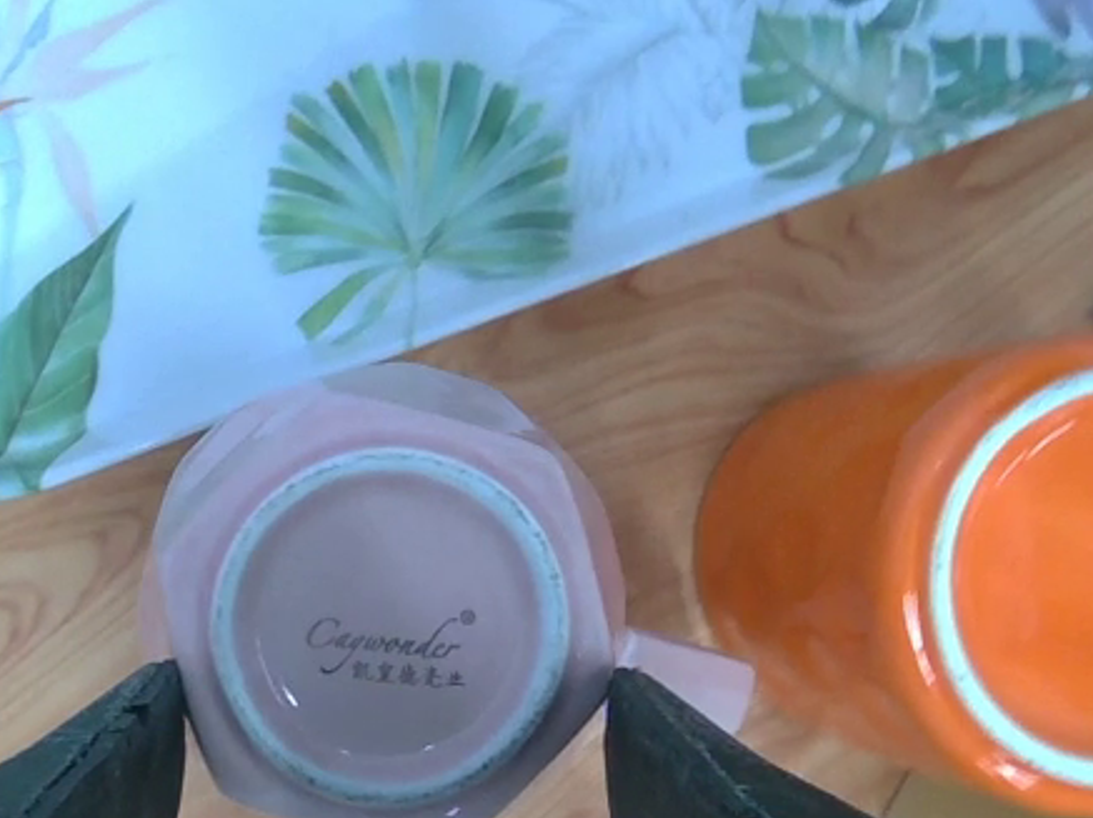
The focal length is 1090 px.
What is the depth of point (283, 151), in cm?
24.2
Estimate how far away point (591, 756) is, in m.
0.258
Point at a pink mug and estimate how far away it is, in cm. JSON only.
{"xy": [386, 586], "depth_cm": 14.4}
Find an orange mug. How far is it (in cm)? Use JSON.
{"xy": [1019, 531], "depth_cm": 17.6}
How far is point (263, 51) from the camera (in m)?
0.241
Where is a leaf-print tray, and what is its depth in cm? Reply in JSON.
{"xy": [113, 186], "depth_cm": 24.1}
